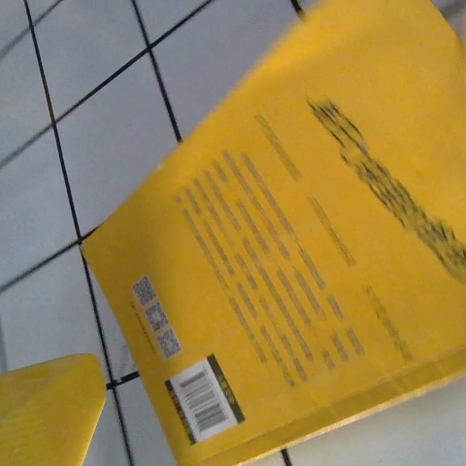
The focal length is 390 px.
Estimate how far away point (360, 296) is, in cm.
15.3
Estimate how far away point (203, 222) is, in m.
0.185
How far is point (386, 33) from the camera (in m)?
0.135
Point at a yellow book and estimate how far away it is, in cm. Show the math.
Location: (358, 233)
Edge pixels: (262, 62), (410, 395)
Span in the image = sqrt((410 - 262)**2 + (395 - 62)**2) = 364 px
Real span ~ 14.6 cm
Distance from the camera = focal length * real span / span in the image = 390 * 14.6 / 364 = 15.6 cm
